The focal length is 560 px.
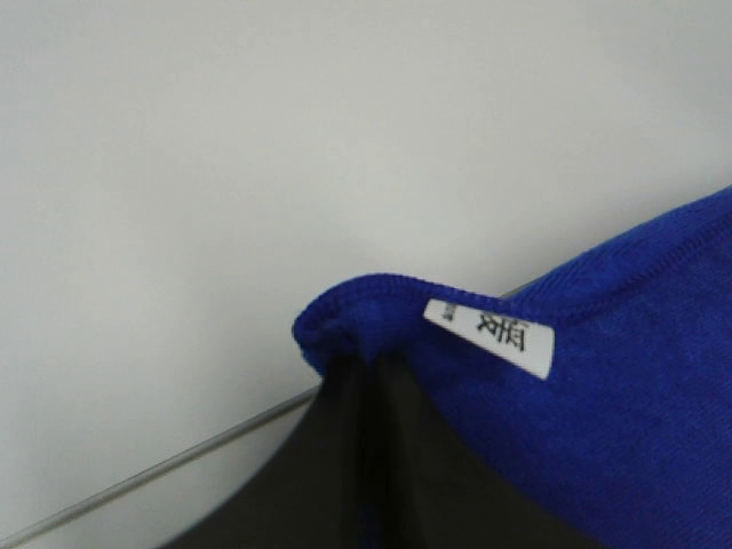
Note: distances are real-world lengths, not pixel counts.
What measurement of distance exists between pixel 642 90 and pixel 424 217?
0.454 ft

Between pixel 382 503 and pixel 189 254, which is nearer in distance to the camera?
pixel 382 503

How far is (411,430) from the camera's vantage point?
8.7 cm

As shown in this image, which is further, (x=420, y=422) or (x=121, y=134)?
(x=121, y=134)

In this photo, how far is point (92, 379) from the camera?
0.198m

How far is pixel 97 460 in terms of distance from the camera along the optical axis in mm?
182

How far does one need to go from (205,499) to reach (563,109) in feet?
0.754

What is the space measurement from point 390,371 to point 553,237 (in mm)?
148

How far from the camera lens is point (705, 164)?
256 millimetres

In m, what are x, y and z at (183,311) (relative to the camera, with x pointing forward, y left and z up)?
(0.213, 0.068, -0.023)

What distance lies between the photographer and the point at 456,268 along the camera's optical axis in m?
0.224

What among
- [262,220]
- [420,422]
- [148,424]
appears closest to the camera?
[420,422]

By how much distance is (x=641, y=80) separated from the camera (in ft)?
0.948

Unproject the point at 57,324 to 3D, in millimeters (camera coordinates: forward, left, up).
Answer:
(210, 113, -28)

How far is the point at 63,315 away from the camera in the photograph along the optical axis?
0.213 meters

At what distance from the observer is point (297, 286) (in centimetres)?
22.0

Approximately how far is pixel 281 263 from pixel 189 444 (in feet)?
0.245
